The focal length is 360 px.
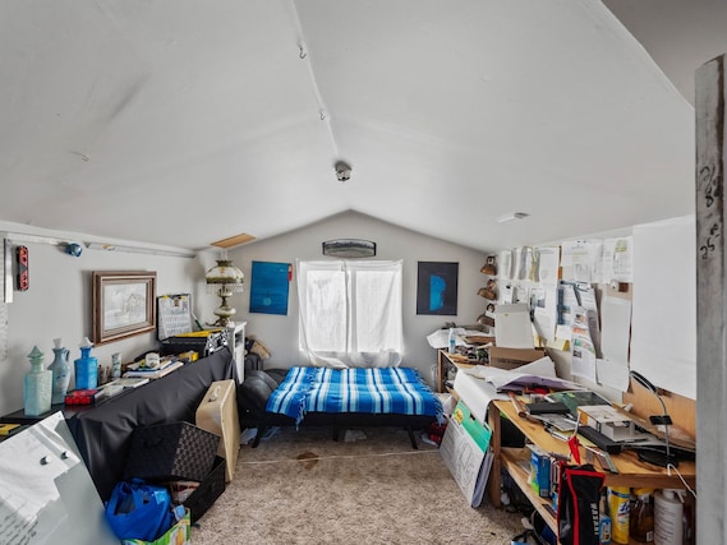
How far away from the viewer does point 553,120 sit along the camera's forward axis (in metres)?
1.16

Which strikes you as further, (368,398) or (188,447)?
(368,398)

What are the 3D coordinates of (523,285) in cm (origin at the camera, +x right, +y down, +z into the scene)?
(140, 11, 321)

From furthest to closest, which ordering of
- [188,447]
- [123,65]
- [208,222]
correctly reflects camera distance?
1. [208,222]
2. [188,447]
3. [123,65]

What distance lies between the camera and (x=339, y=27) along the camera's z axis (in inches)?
39.6

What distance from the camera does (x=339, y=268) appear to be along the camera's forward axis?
13.7ft

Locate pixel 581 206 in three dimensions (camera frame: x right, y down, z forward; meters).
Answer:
(1.07, -0.33, 1.81)

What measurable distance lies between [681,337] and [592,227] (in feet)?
2.30

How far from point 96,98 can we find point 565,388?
275 cm

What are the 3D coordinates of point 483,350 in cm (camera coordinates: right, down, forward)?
(105, 69, 320)

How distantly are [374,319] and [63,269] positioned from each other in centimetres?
297

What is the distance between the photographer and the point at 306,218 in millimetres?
3783

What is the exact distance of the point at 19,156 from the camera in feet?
3.61

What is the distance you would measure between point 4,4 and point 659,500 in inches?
94.1

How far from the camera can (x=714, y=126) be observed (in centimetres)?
48

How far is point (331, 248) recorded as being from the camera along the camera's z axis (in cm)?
408

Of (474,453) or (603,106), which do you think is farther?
(474,453)

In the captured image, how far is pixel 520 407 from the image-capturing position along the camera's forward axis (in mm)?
2025

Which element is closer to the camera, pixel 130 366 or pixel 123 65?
pixel 123 65

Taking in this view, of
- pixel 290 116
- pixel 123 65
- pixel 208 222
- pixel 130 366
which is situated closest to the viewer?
pixel 123 65

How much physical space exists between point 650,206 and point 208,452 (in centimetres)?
257

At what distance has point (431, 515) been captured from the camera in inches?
84.4

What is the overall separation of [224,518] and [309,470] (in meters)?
0.68
